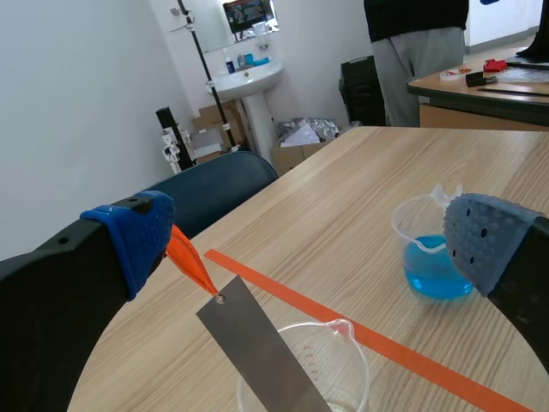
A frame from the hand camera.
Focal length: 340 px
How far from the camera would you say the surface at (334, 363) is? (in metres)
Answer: 0.274 m
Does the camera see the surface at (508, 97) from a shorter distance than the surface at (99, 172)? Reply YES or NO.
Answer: YES
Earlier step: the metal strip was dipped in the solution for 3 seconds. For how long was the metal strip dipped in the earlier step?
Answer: 3 seconds
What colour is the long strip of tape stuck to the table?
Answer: The strip of tape is orange.
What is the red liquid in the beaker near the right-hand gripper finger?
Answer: The liquid in that beaker is blue, not red, and the photo doesn't show what it is.
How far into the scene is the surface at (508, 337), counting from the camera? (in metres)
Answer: 0.305 m
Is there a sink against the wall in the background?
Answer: Yes, there is.
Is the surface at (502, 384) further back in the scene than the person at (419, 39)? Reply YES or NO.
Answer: NO
